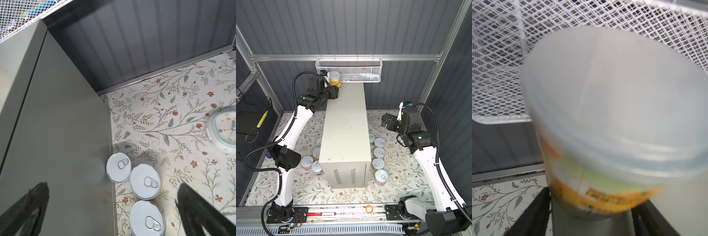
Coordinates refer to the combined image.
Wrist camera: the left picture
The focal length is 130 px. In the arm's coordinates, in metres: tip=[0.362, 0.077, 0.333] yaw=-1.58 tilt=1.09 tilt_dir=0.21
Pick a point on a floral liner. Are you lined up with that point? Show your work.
Floral liner: pixel (186, 97)
Going straight down, the gripper lands at: (159, 202)
Gap right in the picture: about 0.139 m
Gap up in the picture: about 0.274 m
Picture right, in the arm's axes = (cos(yaw), sin(yaw)) = (cos(-1.58), sin(-1.58)) = (-0.009, -1.000)
Picture up, in the arm's axes = (-sin(yaw), cos(yaw)) = (1.000, -0.009)
Move = gap right * picture right + gap up * picture up = 0.139 * (-0.009, -1.000) + 0.274 * (1.000, -0.009) = (0.273, -0.141) m
New position = tip + move = (0.362, 0.077) + (0.273, -0.141) = (0.635, -0.064) m
Length of the move = sqrt(0.273^2 + (-0.141)^2) = 0.307 m
Lined up (within 0.02 m)? 0.307 >= 0.02, so no
